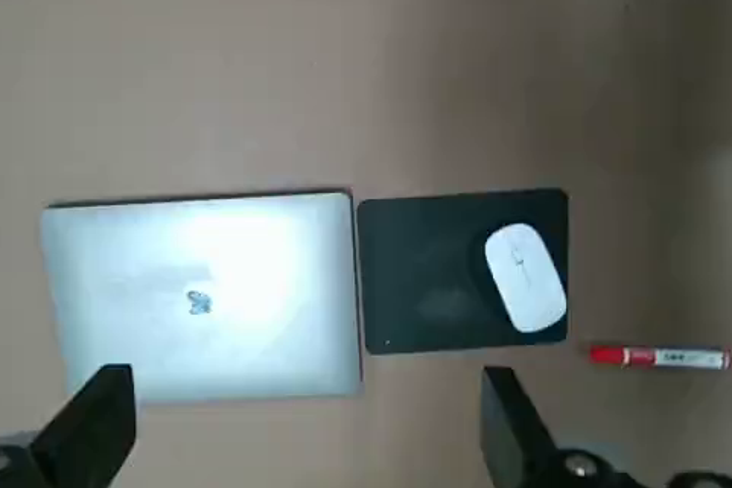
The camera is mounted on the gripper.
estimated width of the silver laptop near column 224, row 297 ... 20.8 cm
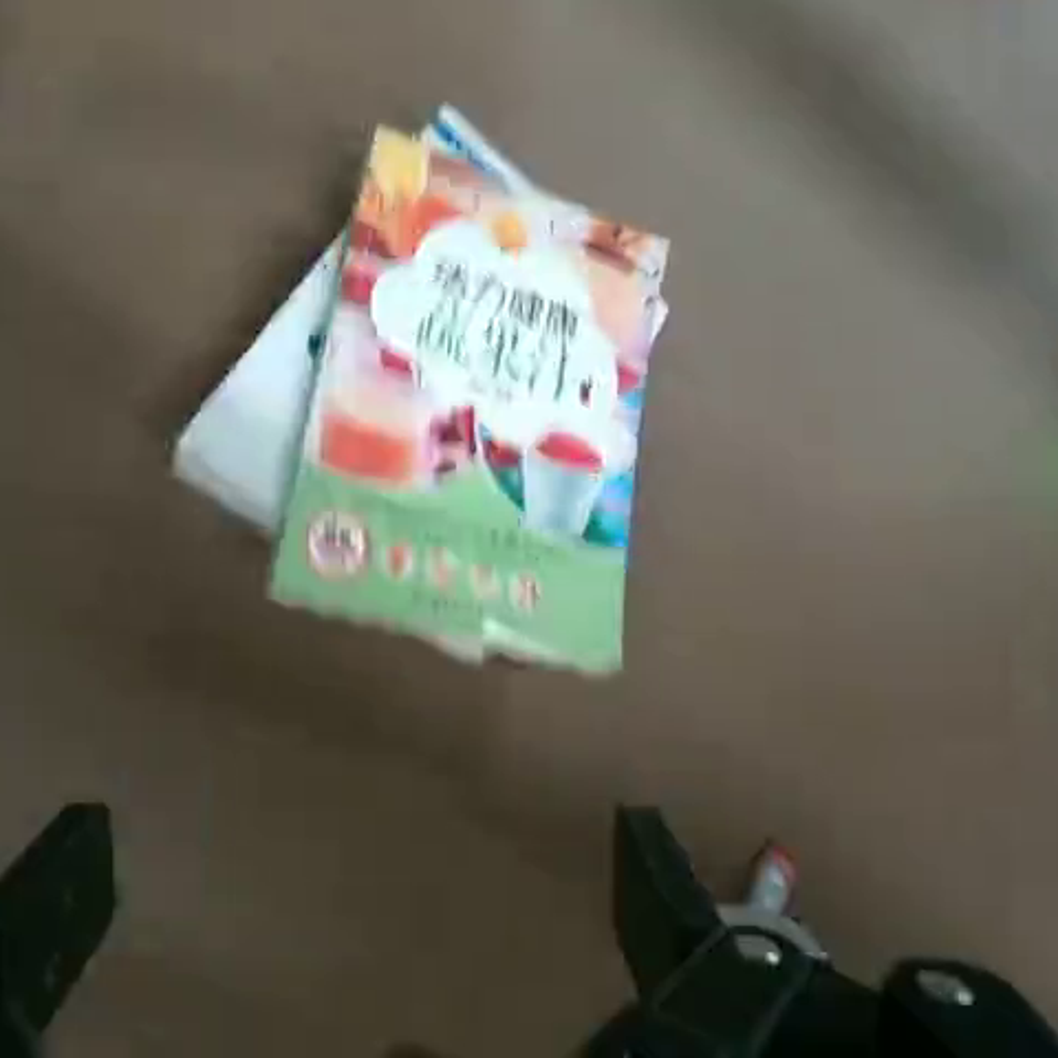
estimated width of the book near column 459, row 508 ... 17.3 cm
